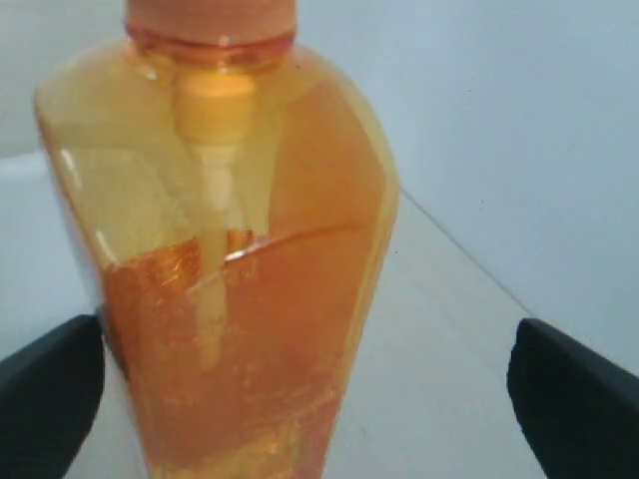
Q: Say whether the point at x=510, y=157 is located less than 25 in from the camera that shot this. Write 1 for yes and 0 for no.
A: 1
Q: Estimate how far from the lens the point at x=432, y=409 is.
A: Close to 27.5 cm.
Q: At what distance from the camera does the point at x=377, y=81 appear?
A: 42.5 cm, roughly.
